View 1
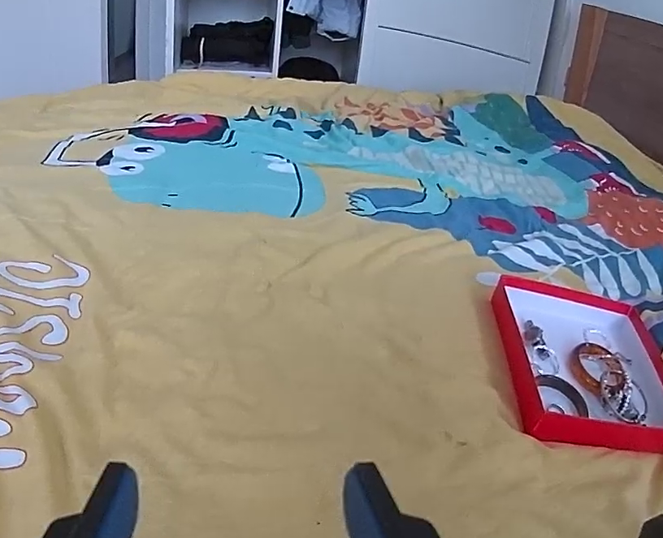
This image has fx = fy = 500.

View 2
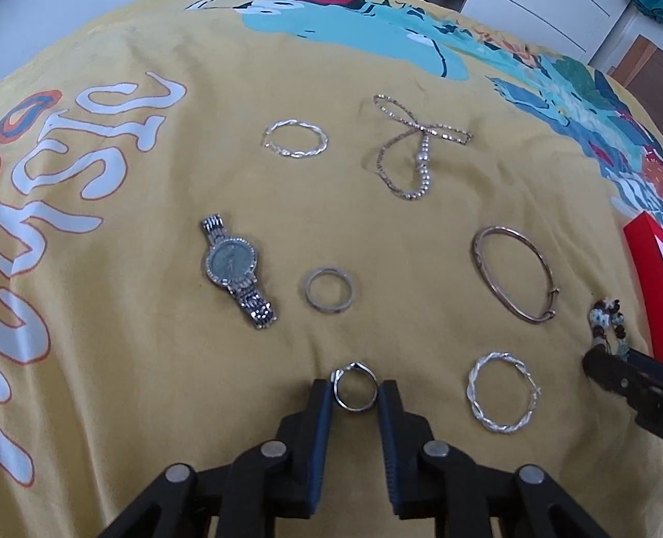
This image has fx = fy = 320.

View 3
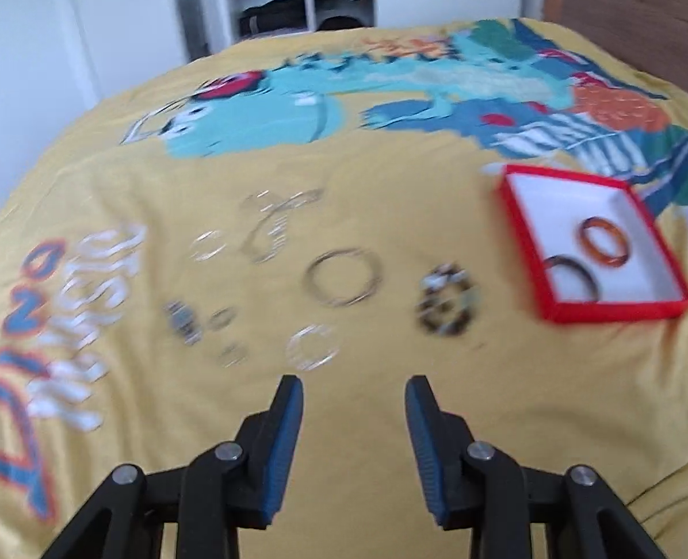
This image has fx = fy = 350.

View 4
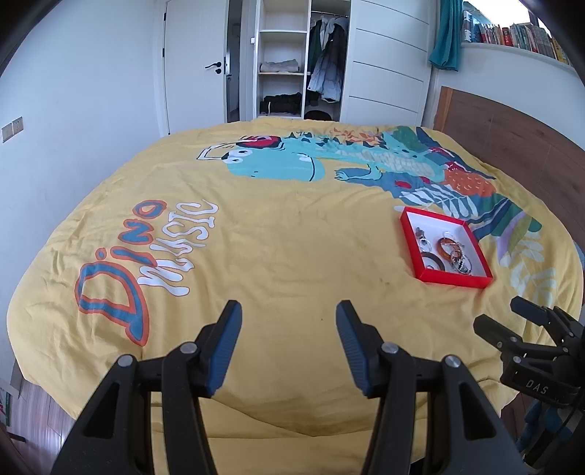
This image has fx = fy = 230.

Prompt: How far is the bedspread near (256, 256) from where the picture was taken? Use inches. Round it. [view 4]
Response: 16 in

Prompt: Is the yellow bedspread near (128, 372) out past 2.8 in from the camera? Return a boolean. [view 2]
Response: true

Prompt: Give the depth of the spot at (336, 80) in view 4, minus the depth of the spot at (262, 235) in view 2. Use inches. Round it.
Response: 46 in

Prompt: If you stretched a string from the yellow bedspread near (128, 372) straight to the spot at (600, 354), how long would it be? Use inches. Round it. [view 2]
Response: 9 in

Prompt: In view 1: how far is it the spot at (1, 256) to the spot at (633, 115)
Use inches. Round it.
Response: 64 in

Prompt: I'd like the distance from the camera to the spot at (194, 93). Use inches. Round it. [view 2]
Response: 8 in

